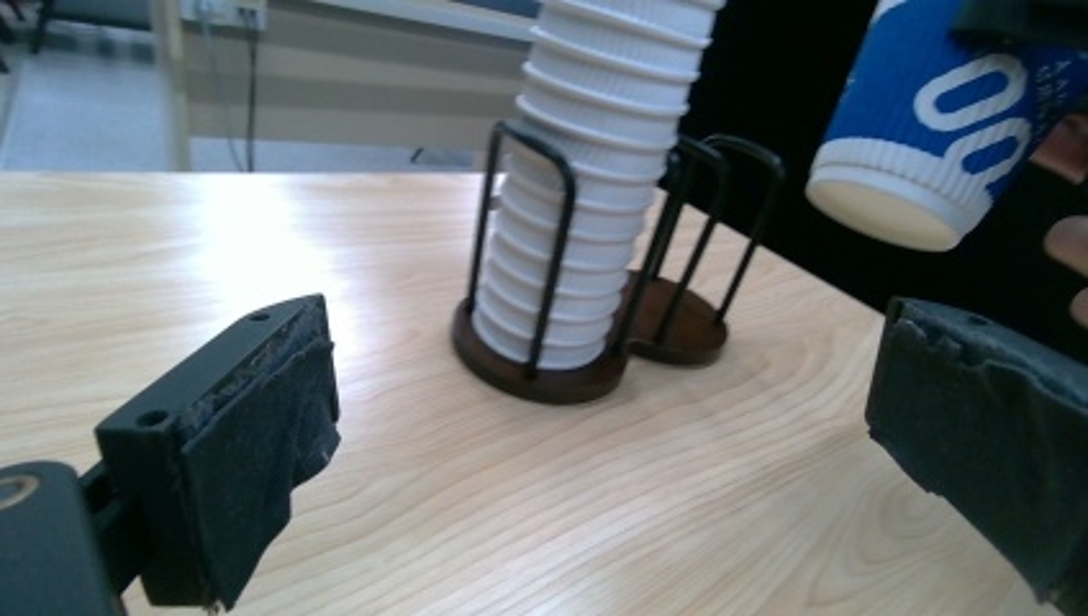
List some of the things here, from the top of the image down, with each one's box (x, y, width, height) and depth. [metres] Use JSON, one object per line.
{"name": "white paper cup stack", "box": [472, 0, 252, 370], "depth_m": 0.230}
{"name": "black wire cup holder", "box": [452, 121, 333, 285], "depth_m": 0.379}

